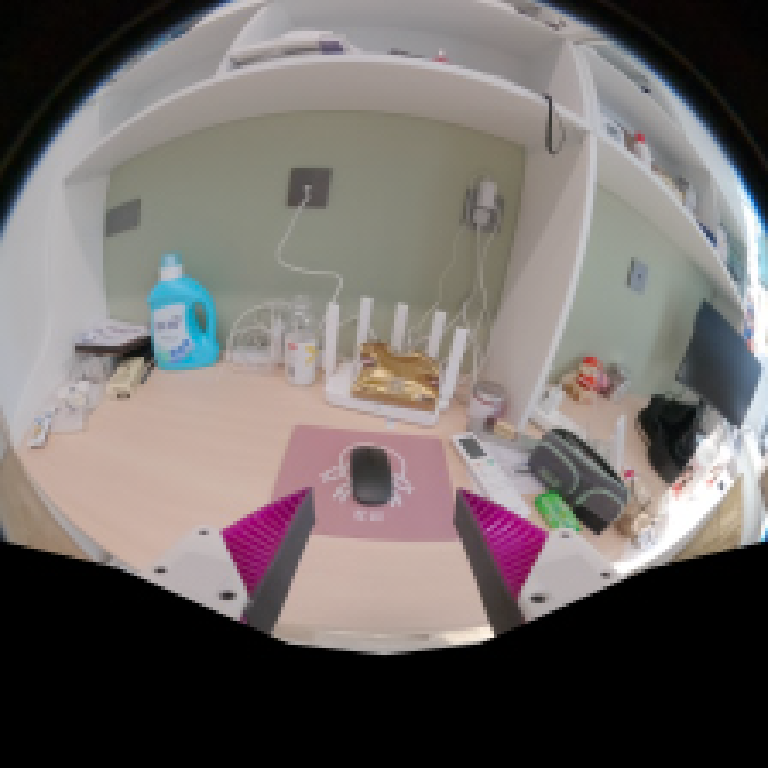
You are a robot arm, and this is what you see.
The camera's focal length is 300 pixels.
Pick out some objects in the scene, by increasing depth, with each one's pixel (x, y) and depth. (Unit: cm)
green packet: [550, 505]; 38.6 cm
dark gray pencil case: [564, 461]; 39.4 cm
pink mouse pad: [423, 509]; 39.6 cm
black computer mouse: [368, 468]; 42.8 cm
white remote control: [478, 461]; 46.5 cm
gold foil package: [389, 378]; 54.3 cm
glass jar: [488, 399]; 55.0 cm
blue detergent bottle: [176, 337]; 55.5 cm
white plastic bottle: [303, 327]; 55.6 cm
white wifi router: [337, 375]; 60.9 cm

